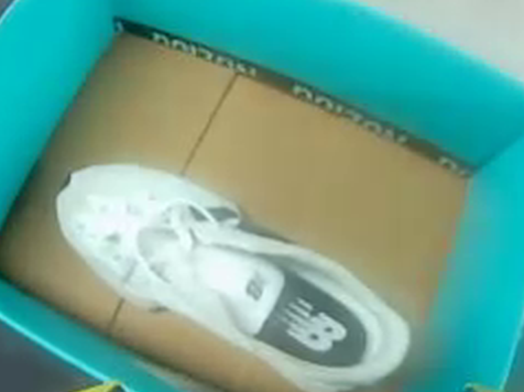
Prompt: Would a 18 centimeters slot accommodate the white sneaker near (x=161, y=238) widthwise?
Response: yep

Prompt: Range to the white sneaker near (x=161, y=238)?
Response: 30.9 centimeters

